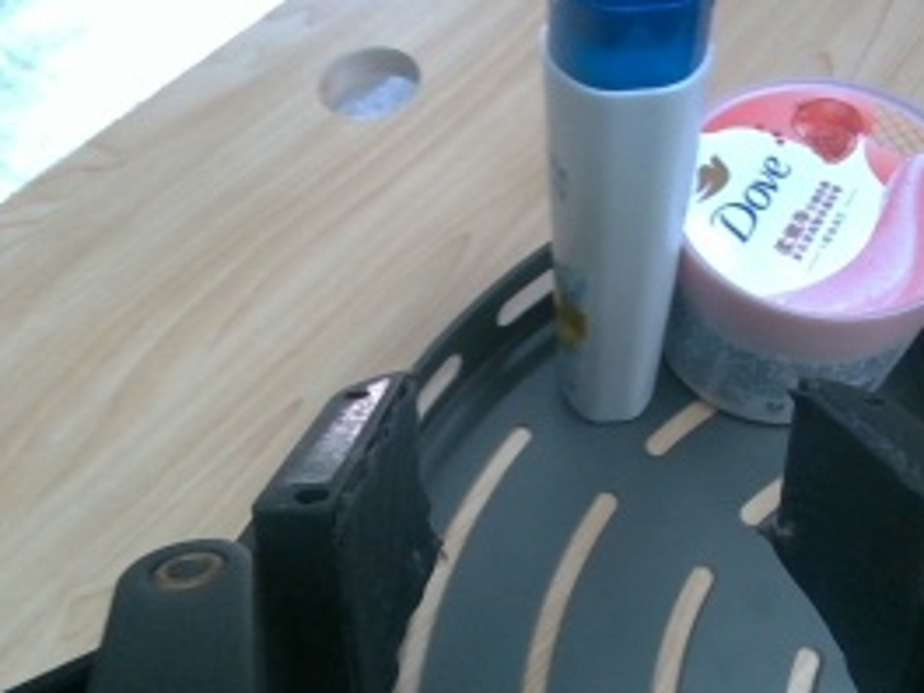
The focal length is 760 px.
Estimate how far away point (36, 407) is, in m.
0.298
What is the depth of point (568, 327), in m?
0.231
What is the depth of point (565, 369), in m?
0.262
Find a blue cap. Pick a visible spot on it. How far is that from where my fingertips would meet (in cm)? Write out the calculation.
Where the fingertips would meet: at (600, 460), depth ≈ 11.4 cm
Blue cap: at (624, 33), depth ≈ 13.7 cm
Forward = object depth - fingertip depth = 13.7 - 11.4 = 2.3 cm
Right of the fingertips ≈ 0.7 cm
Down from the fingertips ≈ -7.6 cm
Straight-line distance = √(forward² + right² + down²) = √(2.3² + 0.7² + (-7.6)²) = 8.0 cm
